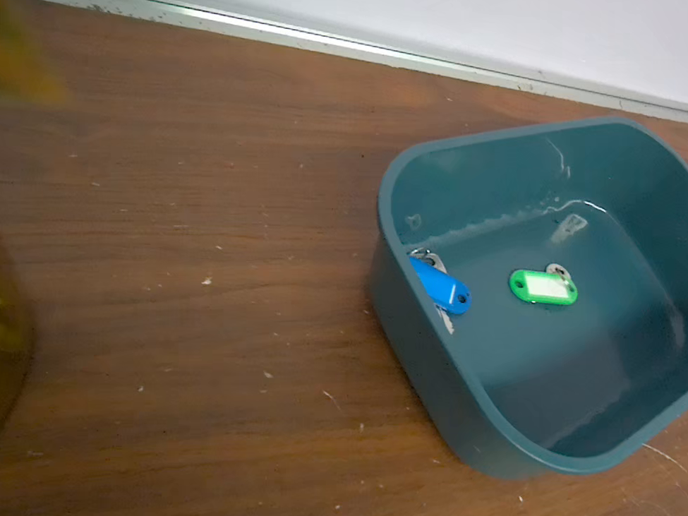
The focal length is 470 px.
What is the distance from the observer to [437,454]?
226 mm

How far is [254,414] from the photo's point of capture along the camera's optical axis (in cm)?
22.2

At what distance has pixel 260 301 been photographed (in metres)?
0.25

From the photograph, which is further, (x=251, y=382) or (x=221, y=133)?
(x=221, y=133)

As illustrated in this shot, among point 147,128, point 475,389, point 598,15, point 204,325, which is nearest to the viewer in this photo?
point 475,389

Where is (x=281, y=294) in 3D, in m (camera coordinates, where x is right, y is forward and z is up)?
(-0.030, 0.258, -0.019)

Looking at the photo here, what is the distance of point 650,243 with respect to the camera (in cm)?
32.4

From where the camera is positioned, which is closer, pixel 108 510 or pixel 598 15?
pixel 108 510

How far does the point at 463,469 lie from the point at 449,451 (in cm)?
1.1

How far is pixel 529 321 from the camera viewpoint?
0.28 meters

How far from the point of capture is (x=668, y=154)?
0.30 m

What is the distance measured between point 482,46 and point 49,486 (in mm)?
419

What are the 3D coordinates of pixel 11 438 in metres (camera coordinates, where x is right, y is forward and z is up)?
(-0.120, 0.201, -0.064)

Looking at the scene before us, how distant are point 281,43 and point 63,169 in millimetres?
166

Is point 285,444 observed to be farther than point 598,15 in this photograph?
No

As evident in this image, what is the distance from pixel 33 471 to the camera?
0.20m

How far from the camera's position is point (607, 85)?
1.572 ft

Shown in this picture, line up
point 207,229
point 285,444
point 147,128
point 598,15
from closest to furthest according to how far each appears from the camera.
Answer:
point 285,444 → point 207,229 → point 147,128 → point 598,15

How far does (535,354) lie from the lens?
0.27 meters

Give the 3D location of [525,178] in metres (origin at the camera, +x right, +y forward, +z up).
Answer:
(0.117, 0.298, 0.047)

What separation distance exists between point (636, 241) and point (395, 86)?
215 mm

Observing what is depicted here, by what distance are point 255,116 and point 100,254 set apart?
123 millimetres

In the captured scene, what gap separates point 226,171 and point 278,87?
0.262 ft
